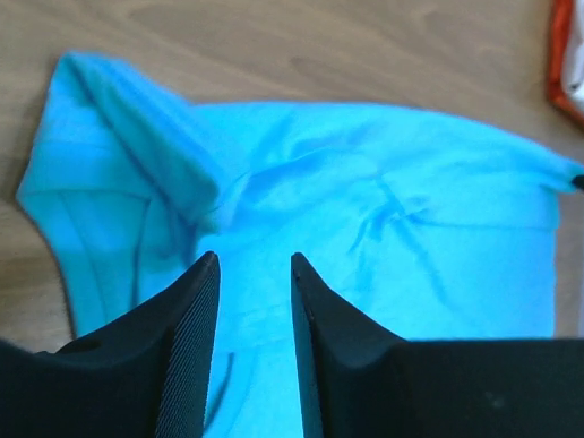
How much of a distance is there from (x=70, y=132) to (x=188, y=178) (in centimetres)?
4.7

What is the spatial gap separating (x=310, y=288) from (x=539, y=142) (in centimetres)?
55.0

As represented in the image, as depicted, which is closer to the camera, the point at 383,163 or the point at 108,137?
the point at 108,137

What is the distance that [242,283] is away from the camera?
0.749 ft

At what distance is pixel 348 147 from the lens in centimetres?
28.0

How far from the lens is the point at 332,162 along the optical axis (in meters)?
0.267

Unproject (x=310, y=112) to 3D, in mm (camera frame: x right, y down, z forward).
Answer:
(11, -61, 255)

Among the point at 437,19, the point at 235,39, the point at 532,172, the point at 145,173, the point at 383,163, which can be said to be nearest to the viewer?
the point at 145,173

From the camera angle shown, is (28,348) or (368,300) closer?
(28,348)

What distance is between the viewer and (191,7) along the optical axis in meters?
0.202

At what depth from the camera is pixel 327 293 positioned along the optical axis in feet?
0.349

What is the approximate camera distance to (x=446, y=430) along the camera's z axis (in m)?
0.031

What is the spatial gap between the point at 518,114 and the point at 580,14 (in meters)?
0.158

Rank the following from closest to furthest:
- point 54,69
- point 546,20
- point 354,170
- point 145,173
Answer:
point 54,69 → point 145,173 → point 354,170 → point 546,20

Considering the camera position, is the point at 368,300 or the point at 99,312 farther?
the point at 368,300

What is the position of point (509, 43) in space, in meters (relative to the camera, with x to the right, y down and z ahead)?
(0.231, -0.186, 0.472)

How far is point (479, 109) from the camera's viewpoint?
427 mm

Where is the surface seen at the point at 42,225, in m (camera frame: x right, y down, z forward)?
(-0.093, 0.003, 0.160)

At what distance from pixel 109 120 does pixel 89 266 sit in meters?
0.059

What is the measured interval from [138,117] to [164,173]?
0.024 metres

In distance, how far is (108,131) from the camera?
172 mm

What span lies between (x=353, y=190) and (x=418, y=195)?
0.082m

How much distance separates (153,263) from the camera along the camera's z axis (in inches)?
7.46
